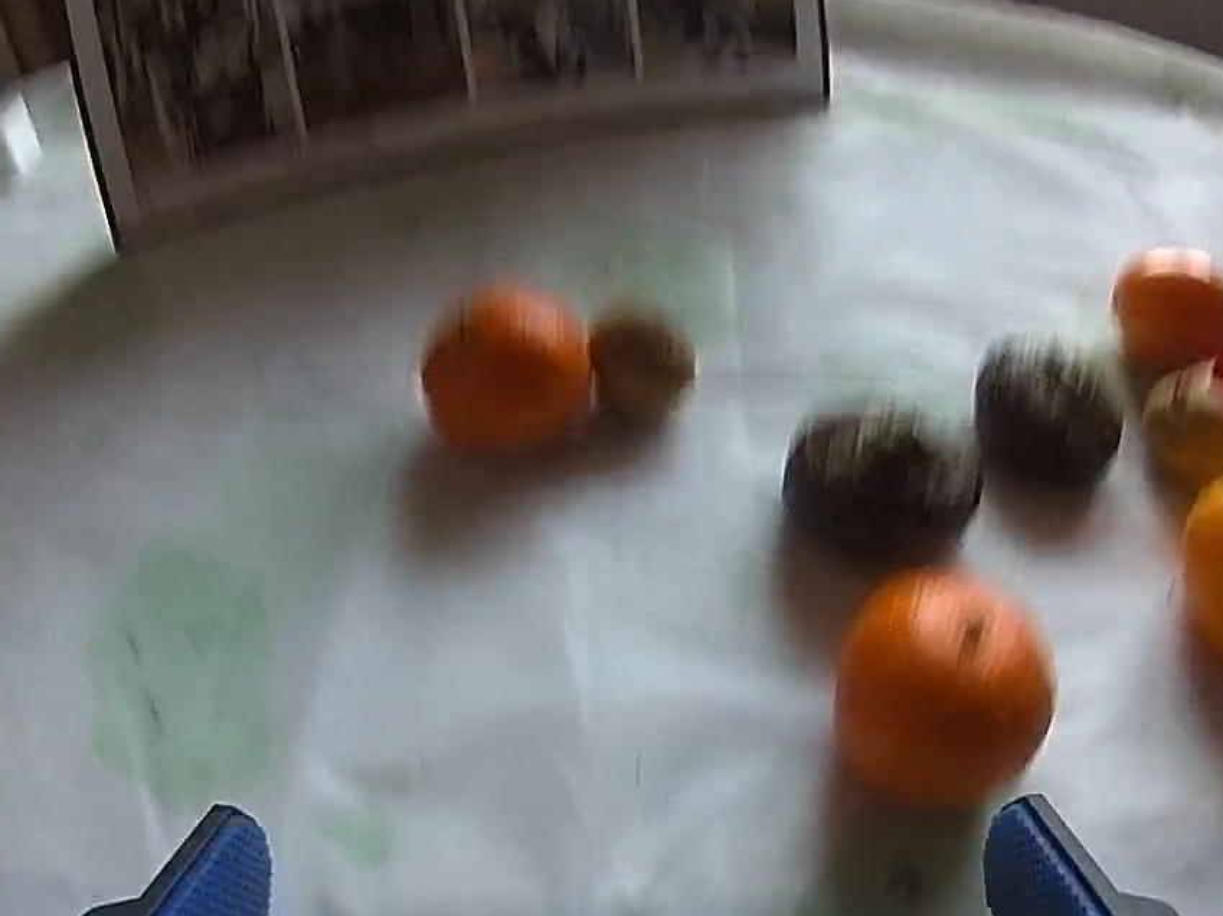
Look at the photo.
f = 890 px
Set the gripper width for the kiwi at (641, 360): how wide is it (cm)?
approx. 2.4cm

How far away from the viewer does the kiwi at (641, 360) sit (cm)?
approx. 20.2cm

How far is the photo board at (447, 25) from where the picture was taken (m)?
approx. 0.276m

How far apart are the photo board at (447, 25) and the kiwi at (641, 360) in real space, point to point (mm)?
approx. 179mm

